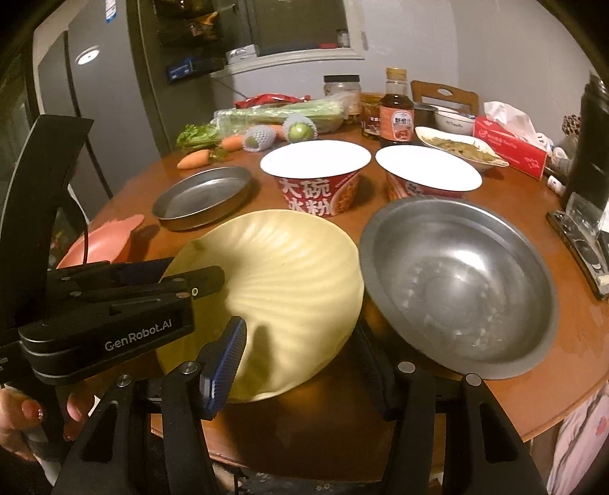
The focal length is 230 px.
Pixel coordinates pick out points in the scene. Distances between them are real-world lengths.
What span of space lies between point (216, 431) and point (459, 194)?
0.239m

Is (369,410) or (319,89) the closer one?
(369,410)

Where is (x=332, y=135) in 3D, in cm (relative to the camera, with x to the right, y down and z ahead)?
(6.7, -26.1, 43.9)

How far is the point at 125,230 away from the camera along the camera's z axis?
0.223 metres

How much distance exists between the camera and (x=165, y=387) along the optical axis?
60 millimetres

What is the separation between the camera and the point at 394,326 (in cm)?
9.2

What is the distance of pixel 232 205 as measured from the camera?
0.244m

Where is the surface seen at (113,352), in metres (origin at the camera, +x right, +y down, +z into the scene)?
(-0.071, 0.035, 0.063)

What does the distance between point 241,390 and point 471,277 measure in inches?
7.08

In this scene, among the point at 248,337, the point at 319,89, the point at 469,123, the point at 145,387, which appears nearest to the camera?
the point at 145,387

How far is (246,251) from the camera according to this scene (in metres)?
0.185

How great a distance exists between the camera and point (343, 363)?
126 mm

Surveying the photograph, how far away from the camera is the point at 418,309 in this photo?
0.464 feet

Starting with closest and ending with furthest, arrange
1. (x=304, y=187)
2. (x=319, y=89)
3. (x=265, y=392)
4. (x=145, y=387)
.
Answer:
(x=145, y=387) → (x=265, y=392) → (x=304, y=187) → (x=319, y=89)

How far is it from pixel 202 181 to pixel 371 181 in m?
0.242

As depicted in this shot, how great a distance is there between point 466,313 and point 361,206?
149 millimetres

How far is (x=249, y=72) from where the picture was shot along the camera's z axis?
1.037 metres

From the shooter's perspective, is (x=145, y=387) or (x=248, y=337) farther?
(x=248, y=337)

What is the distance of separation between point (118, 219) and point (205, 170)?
0.589 ft

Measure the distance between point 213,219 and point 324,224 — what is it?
131mm

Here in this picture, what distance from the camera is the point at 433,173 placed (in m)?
0.219

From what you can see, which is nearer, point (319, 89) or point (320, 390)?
point (320, 390)

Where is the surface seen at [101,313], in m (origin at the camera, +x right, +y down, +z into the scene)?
(-0.076, 0.020, 0.064)
